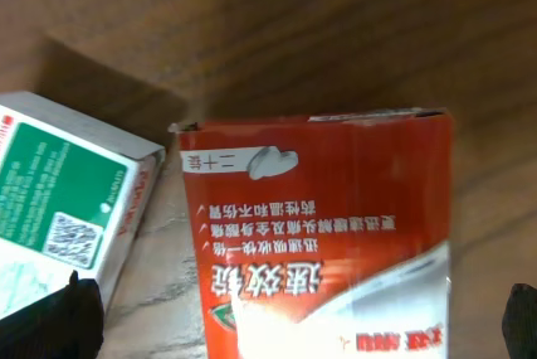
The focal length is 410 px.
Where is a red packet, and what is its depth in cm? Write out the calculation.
Position in the image: (318, 192)
Opposite edges: (196, 252), (448, 251)
Size in pixels = sqrt((448 - 196)**2 + (252 - 251)**2) = 252 px
Real size ~ 6.6 cm
Distance from the camera = focal length * real size / size in pixels = 410 * 6.6 / 252 = 10.7 cm
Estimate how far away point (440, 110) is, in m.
0.129
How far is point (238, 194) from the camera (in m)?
0.101
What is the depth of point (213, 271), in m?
0.107
